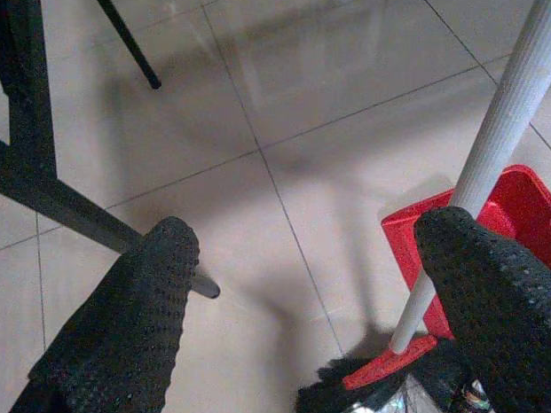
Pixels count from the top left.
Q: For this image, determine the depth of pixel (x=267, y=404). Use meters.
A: 0.624 meters or so.
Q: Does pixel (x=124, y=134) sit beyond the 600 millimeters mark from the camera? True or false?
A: True.
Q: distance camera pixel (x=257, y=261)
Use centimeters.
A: The depth is 72.6 centimeters.
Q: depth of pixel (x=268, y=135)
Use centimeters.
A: Approximately 83.7 centimeters.
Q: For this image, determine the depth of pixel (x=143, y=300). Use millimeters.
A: It's roughly 68 millimeters from the lens.
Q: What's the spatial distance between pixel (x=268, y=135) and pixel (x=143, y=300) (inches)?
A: Straight line: 31.1 inches.
